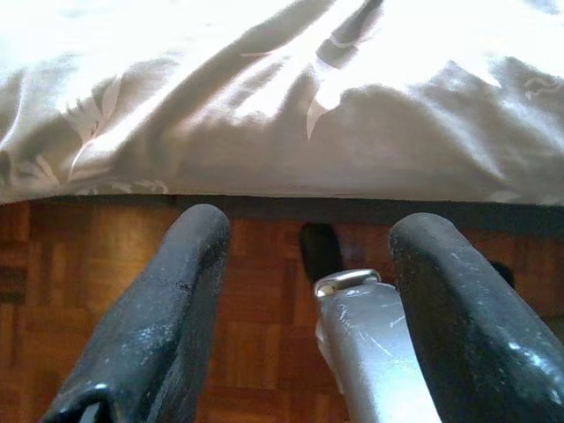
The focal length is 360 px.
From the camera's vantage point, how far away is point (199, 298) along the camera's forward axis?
6.6cm

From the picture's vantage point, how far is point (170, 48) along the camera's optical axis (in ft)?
0.704

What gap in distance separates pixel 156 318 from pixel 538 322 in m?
0.065

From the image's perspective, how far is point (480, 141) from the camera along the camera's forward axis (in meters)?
0.223

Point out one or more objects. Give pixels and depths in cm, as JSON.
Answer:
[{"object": "floor", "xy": [79, 264], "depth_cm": 70.6}]

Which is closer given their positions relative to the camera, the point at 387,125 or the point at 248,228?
the point at 387,125

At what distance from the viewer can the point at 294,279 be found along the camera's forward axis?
688mm

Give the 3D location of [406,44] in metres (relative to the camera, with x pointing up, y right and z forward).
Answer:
(0.100, 0.074, 0.207)

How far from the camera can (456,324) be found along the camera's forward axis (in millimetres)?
65

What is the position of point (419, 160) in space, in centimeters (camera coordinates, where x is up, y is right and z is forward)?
(3.4, 9.2, 23.5)

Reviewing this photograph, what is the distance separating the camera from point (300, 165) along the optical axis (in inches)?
9.54

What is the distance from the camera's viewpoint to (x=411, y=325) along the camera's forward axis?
89 mm

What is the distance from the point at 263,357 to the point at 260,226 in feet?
0.866

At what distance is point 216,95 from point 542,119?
20.4cm

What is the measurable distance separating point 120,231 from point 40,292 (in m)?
0.216

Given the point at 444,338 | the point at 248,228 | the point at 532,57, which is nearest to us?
the point at 444,338

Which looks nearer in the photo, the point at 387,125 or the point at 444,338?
the point at 444,338

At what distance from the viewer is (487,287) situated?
0.065 m
